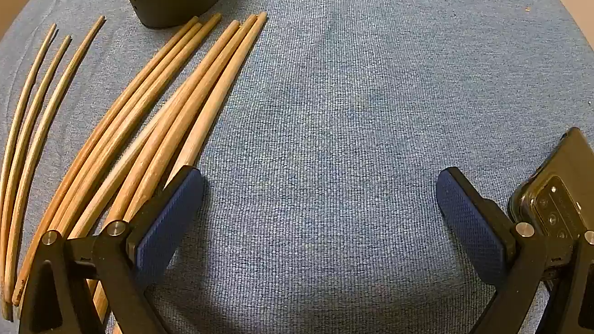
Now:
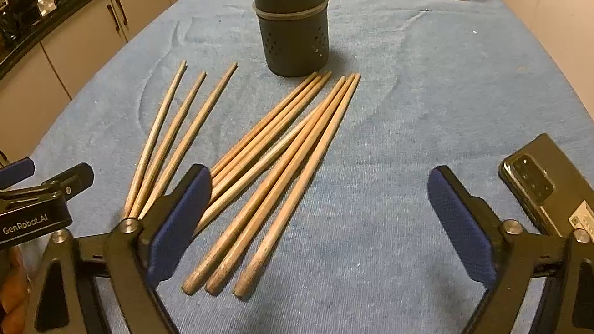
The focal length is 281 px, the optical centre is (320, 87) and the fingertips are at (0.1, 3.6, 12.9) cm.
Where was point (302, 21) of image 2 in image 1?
out of view
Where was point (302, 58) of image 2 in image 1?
out of view
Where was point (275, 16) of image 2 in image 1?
out of view
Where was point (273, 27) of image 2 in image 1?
out of view
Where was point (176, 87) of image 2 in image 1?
[40, 64]
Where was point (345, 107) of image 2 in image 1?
[235, 73]
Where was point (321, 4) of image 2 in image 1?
out of view
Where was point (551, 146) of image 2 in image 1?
[584, 152]
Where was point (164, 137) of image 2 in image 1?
[20, 145]
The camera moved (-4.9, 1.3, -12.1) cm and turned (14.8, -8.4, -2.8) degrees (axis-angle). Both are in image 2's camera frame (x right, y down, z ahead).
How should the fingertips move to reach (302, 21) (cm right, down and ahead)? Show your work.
Match in image 1: out of view, so can't triangulate
Estimated depth ≈ 26.5 cm
Right of the camera ≈ -1.7 cm
Down from the camera ≈ -6.4 cm
Offset = (right, down, depth) − fingertips = (-1.7, -6.4, 26.5) − (0.1, 3.6, 12.9) = (-1.8, -10.0, 13.6) cm
Between the fingers? no
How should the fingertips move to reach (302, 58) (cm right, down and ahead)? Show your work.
Match in image 1: out of view, so can't triangulate
Estimated depth ≈ 29.3 cm
Right of the camera = (x − centre x) × depth ÷ focal length = (302 − 320) × 29.3 ÷ 281 = -1.9 cm
Down from the camera = (y − centre y) × depth ÷ focal length = (58 − 87) × 29.3 ÷ 281 = -3.0 cm
Offset = (right, down, depth) − fingertips = (-1.9, -3.0, 29.3) − (0.1, 3.6, 12.9) = (-2.0, -6.6, 16.4) cm
Between the fingers? no
